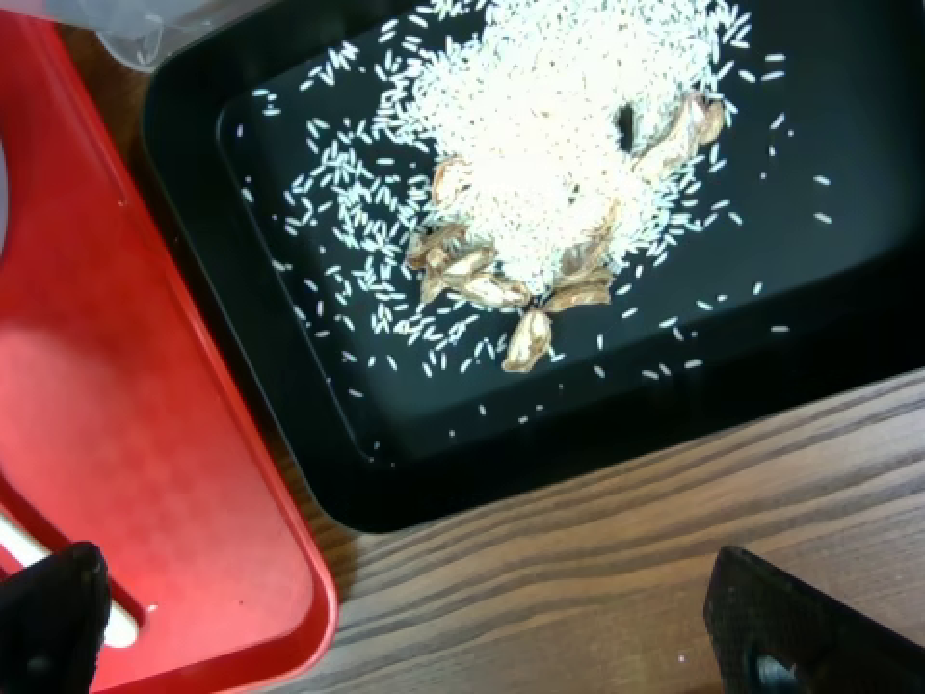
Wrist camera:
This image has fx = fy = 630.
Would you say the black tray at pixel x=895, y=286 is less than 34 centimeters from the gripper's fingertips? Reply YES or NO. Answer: YES
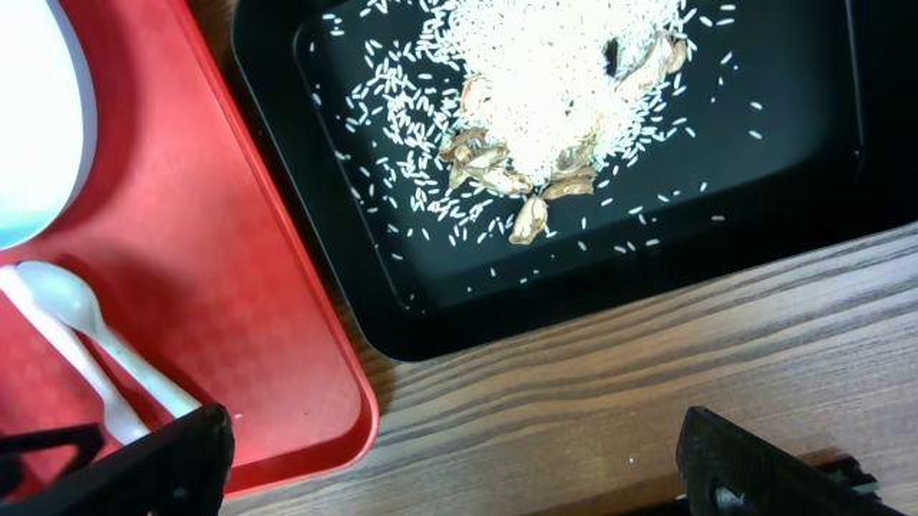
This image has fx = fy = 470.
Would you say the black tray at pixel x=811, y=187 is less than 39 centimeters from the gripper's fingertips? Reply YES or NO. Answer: YES
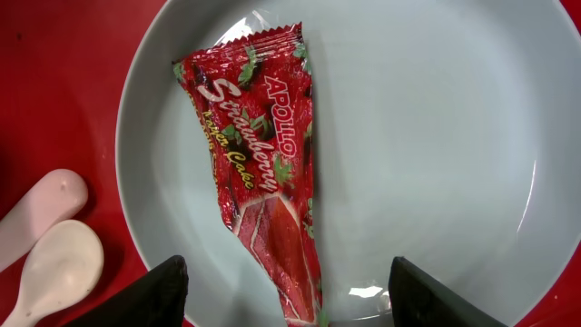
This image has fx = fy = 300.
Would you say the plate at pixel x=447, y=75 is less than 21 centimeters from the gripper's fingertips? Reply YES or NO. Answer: YES
